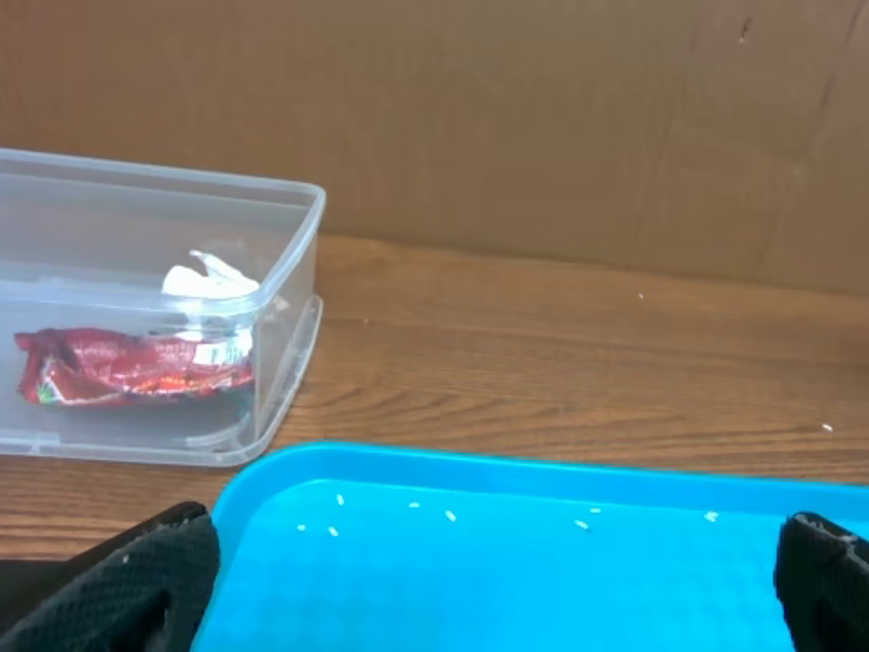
Input: The tray at (399, 549) - right of the hand or not? (Y/N)
Output: N
Input: how far ahead along the gripper direction is the tray at (399, 549)
Output: About 0.137 meters, forward only.
